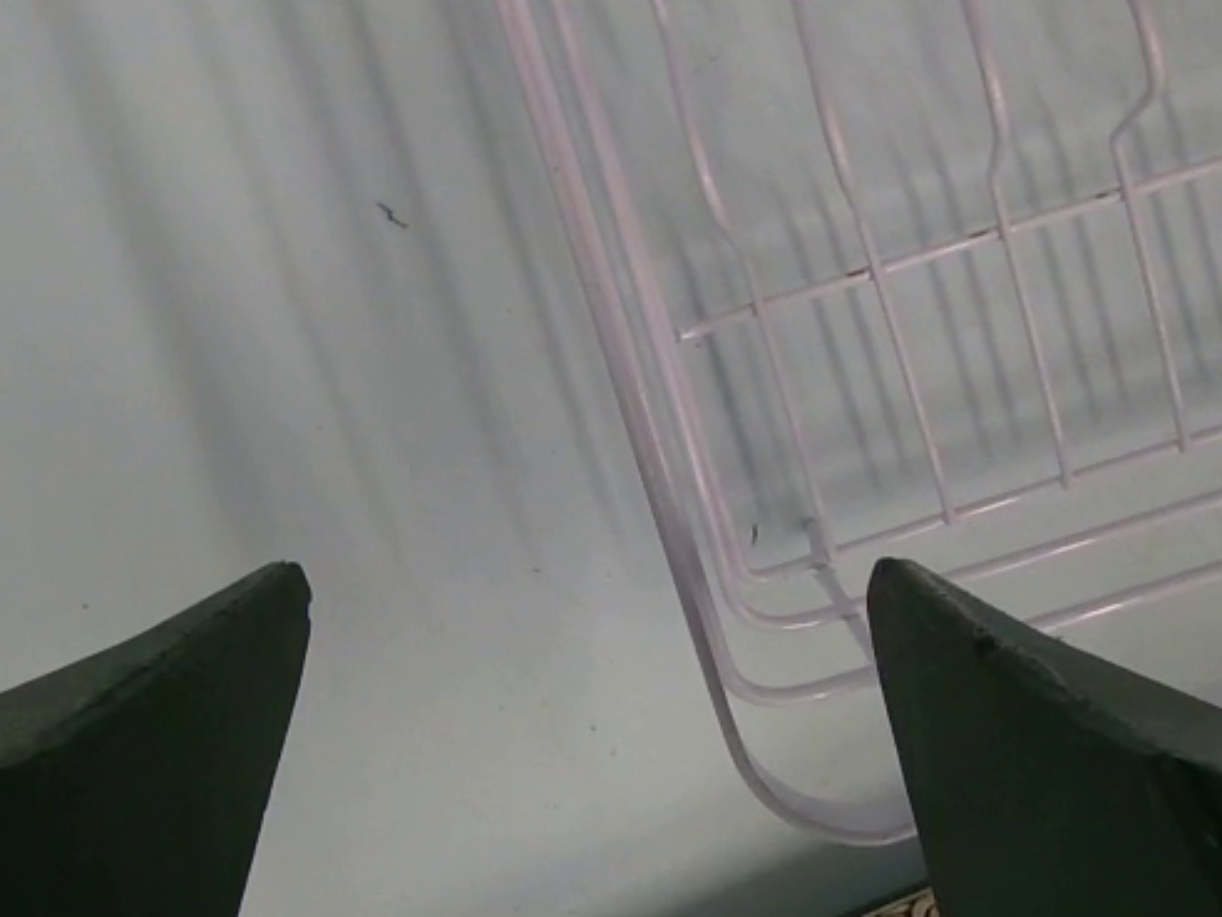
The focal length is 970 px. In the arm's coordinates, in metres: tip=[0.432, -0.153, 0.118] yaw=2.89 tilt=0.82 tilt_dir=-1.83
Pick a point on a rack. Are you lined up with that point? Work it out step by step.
Rack: pixel (1044, 311)
Going straight down, the gripper lands at: (588, 513)
Offset right in the picture ~ 0.116 m
Offset up in the picture ~ 0.050 m
Picture right, in the arm's axes = (cos(yaw), sin(yaw)) = (cos(2.89), sin(2.89)) = (-0.969, 0.249)
Picture up, in the arm's axes = (-sin(yaw), cos(yaw)) = (-0.249, -0.969)
Move = offset right * picture right + offset up * picture up = 0.116 * (-0.969, 0.249) + 0.050 * (-0.249, -0.969) = (-0.125, -0.020) m
Goal = tip + move = (0.432, -0.153) + (-0.125, -0.020) = (0.307, -0.173) m
Length of the move = sqrt((-0.125)**2 + (-0.020)**2) = 0.127 m
Lined up (within 0.02 m)? 0.127 >= 0.02, so no
